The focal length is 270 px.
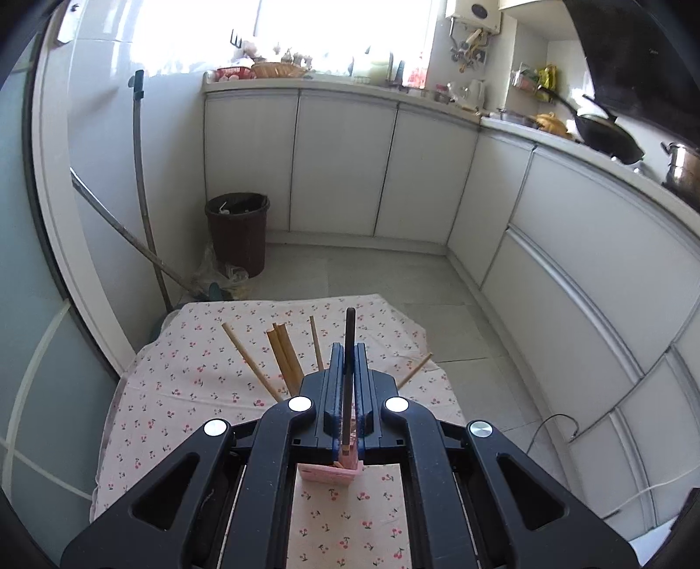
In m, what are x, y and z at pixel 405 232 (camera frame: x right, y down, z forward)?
(0.273, -0.263, 1.284)

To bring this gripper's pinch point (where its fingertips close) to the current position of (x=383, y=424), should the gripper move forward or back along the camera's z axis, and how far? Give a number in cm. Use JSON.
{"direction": "back", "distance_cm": 5.9}

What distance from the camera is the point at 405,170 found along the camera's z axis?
3.559 feet

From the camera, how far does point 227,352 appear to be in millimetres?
446

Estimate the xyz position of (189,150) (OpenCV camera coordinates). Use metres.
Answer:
(-0.604, -0.510, 0.794)

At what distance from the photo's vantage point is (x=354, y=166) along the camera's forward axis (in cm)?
105.7

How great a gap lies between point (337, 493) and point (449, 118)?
127.4cm

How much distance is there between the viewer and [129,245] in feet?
1.711

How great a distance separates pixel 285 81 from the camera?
789 millimetres

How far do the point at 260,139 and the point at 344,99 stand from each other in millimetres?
374

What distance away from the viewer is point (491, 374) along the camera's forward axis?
804 mm

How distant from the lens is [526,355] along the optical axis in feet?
2.450

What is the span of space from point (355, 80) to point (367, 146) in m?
0.563

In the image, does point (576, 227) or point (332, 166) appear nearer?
point (576, 227)

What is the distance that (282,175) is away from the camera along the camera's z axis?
1041 millimetres

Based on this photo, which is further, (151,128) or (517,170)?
(517,170)

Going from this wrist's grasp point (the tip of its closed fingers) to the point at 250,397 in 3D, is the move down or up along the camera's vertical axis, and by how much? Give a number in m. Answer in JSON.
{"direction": "down", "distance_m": 0.145}

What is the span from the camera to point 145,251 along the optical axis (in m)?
0.460

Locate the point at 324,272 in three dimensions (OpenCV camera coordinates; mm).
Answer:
(-108, -56, 1149)

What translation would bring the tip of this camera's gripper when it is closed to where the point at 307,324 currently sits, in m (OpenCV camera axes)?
(-0.084, 0.043, 0.400)

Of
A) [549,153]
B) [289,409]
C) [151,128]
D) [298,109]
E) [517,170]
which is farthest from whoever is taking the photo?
[298,109]

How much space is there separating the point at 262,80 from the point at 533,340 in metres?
1.338

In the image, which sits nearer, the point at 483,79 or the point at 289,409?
the point at 289,409

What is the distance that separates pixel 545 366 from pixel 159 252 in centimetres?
126.1

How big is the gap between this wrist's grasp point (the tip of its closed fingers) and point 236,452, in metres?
0.078

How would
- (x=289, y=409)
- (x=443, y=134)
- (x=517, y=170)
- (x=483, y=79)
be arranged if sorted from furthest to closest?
(x=483, y=79), (x=443, y=134), (x=517, y=170), (x=289, y=409)

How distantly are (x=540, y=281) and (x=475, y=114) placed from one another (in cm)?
77.2
